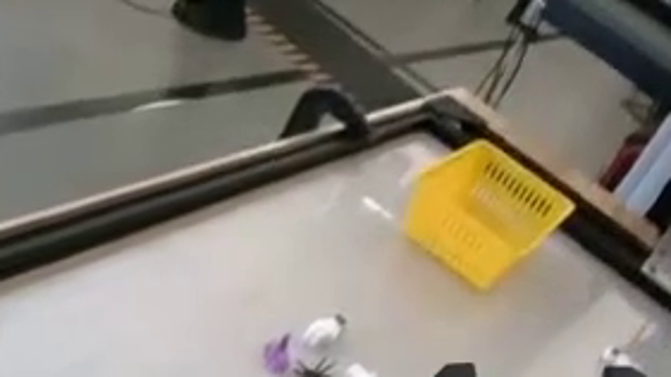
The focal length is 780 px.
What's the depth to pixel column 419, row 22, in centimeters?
About 390.9 centimeters.
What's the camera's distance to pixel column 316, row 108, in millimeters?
About 760 millimeters.
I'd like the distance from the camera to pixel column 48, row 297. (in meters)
About 0.467 meters.
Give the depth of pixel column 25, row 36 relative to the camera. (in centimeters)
About 244.7 centimeters.
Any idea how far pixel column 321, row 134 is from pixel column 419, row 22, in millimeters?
About 3296 millimeters.
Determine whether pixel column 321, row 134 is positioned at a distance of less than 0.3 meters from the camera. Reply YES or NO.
NO.
